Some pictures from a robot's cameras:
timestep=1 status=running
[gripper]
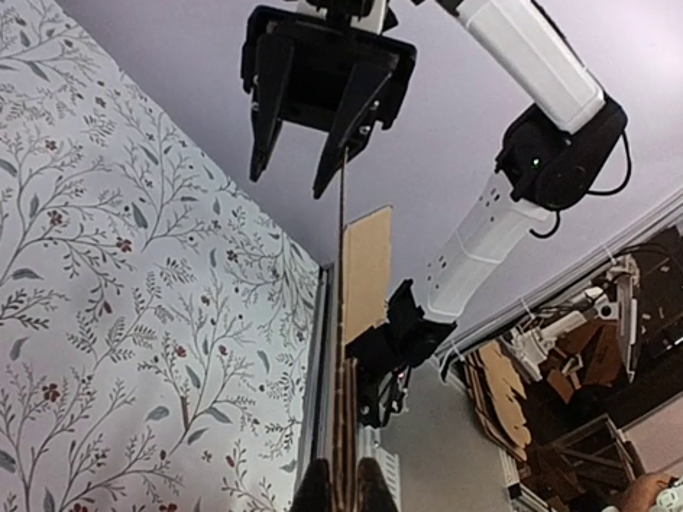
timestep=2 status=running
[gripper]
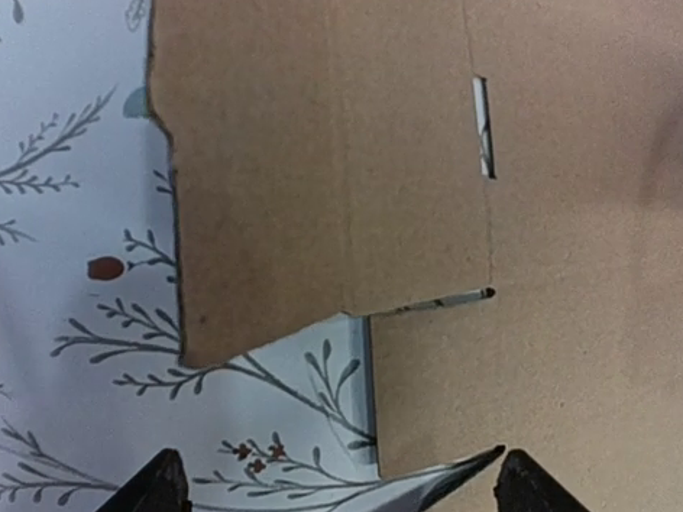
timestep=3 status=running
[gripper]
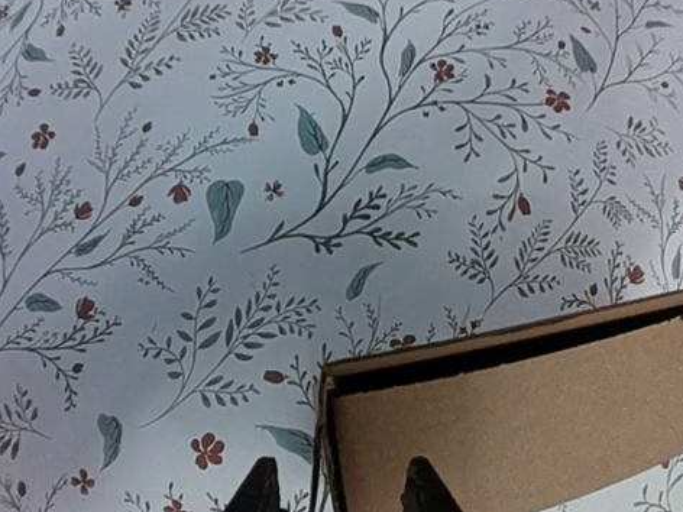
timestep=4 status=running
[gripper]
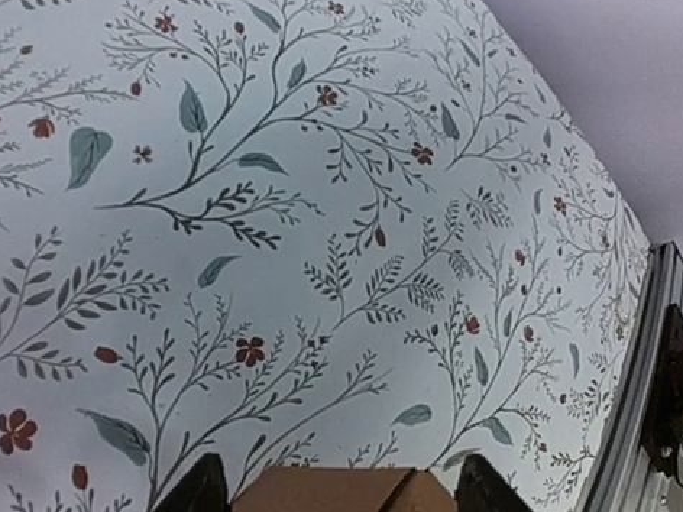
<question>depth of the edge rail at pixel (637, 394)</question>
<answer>14.9 in.</answer>
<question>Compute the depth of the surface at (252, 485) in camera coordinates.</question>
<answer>7.4 in.</answer>
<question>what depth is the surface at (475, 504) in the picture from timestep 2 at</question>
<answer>5.5 in.</answer>
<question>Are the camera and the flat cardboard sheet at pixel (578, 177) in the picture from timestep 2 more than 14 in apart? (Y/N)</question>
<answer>N.</answer>
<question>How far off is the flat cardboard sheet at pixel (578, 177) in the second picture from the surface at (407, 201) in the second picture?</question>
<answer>2.5 in.</answer>
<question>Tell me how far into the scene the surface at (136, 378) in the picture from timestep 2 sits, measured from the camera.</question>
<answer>4.3 in.</answer>
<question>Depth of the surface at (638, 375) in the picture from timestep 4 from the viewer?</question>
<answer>15.4 in.</answer>
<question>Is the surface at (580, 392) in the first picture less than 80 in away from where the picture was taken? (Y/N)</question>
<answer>N.</answer>
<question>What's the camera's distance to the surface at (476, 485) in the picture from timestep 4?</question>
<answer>3.3 in.</answer>
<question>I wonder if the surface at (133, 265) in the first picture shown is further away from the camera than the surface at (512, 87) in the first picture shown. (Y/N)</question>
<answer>N.</answer>
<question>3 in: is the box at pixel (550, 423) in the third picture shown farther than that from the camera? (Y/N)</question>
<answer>Y.</answer>
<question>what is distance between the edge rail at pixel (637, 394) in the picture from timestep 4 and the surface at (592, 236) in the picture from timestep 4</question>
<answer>6.0 in.</answer>
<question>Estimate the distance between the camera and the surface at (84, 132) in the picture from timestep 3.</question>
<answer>9.9 in.</answer>
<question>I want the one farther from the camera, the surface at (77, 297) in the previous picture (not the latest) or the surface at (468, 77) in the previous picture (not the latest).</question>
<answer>The surface at (468, 77) in the previous picture (not the latest).</answer>
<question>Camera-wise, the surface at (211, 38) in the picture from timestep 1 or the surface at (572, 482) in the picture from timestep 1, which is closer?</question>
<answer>The surface at (211, 38) in the picture from timestep 1.</answer>
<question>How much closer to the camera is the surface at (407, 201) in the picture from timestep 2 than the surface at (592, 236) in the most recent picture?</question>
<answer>11.5 in.</answer>
